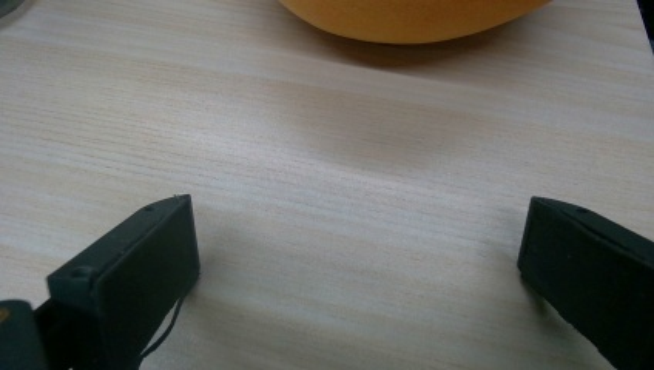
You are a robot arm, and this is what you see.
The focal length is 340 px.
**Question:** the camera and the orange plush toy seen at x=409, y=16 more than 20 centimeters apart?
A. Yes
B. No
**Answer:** B

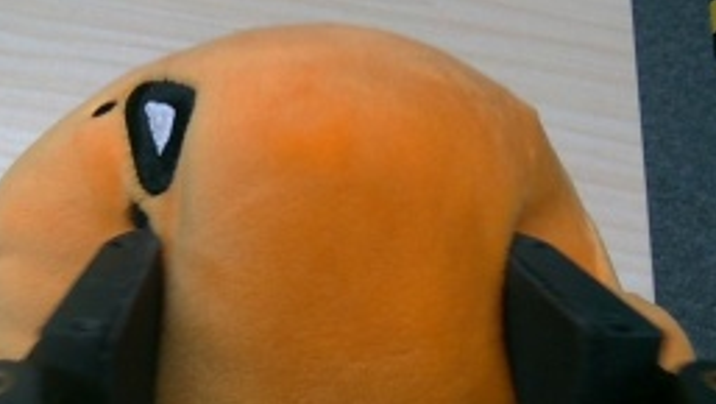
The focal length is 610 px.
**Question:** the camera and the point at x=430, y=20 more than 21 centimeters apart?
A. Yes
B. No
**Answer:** A

